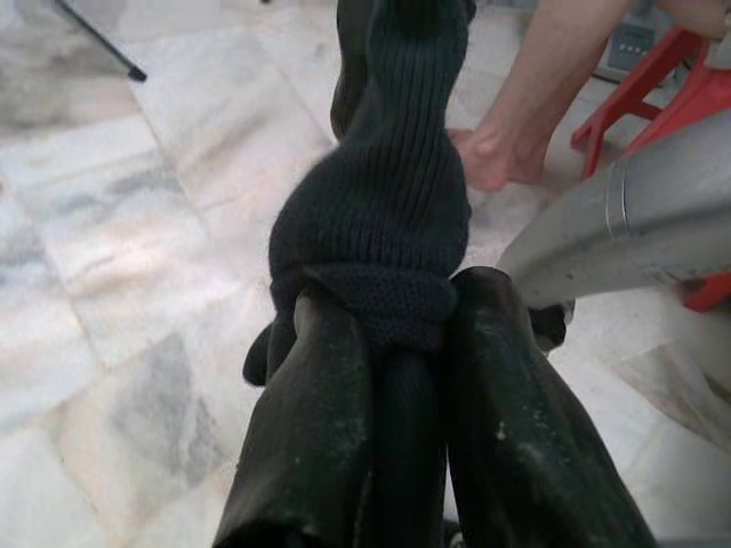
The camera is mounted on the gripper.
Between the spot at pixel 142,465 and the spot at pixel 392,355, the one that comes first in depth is the spot at pixel 392,355.
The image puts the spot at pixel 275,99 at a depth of 101 centimeters.
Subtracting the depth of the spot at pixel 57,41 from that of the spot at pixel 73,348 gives -26 centimeters.
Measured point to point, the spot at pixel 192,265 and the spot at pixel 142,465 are 34 centimeters apart.
